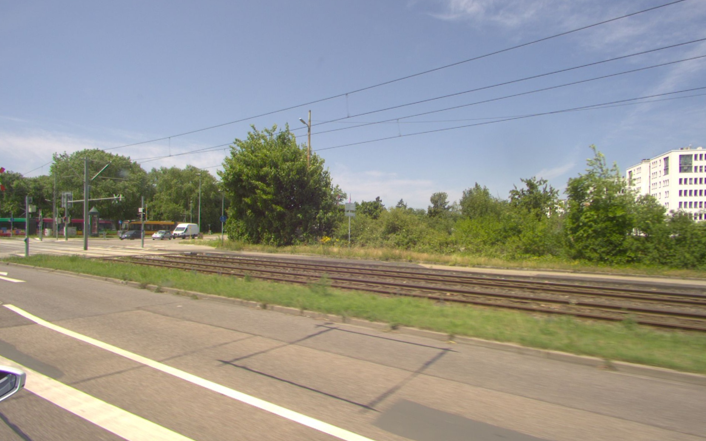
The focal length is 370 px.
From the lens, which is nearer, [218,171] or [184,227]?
[218,171]

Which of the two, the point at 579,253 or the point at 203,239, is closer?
the point at 579,253

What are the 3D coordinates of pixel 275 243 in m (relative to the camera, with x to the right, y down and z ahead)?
(-6.73, 1.93, 32.15)

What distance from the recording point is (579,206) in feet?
60.7

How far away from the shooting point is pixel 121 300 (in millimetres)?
8211

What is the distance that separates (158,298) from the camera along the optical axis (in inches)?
340

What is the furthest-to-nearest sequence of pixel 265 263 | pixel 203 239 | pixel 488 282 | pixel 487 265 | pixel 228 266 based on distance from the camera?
pixel 203 239, pixel 487 265, pixel 265 263, pixel 228 266, pixel 488 282

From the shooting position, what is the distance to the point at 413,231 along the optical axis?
2533 centimetres

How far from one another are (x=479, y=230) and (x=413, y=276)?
11.8m

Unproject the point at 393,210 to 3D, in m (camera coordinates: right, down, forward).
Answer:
(2.85, -0.69, 26.55)

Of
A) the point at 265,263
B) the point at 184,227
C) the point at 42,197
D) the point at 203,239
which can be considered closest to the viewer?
the point at 265,263

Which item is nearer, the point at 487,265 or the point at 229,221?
the point at 487,265

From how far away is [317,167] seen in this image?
3020cm

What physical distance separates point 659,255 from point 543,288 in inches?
399

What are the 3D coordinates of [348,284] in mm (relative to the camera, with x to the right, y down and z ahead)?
(-153, 2095, 12658)

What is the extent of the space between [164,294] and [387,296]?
5.67 metres

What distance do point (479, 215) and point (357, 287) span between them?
1662cm

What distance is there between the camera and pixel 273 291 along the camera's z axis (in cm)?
914

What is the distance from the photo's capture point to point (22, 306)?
7.09 m

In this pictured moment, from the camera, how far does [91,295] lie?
8586 mm

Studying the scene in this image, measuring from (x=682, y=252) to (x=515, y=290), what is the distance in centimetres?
1079

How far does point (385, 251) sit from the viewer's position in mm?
24134

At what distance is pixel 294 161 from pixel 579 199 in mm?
20217
